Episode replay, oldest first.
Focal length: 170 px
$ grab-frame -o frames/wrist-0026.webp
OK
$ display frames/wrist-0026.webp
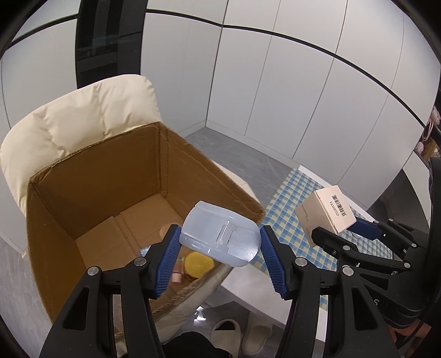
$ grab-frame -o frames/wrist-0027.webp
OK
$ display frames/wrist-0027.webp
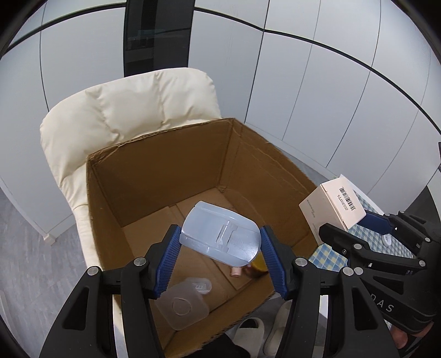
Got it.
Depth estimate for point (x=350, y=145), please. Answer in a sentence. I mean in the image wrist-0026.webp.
Its depth is about 968 mm.

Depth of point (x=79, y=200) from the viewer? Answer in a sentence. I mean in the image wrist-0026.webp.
That's 258 mm.

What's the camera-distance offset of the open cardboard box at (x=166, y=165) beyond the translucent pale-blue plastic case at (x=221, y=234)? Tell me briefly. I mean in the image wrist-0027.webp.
About 202 mm.

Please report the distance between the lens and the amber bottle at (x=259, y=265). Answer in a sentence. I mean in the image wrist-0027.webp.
The amber bottle at (x=259, y=265) sits about 298 mm away.

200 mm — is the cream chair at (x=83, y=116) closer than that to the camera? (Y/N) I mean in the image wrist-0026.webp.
N.

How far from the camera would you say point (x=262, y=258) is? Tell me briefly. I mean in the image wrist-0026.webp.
Approximately 336 mm.

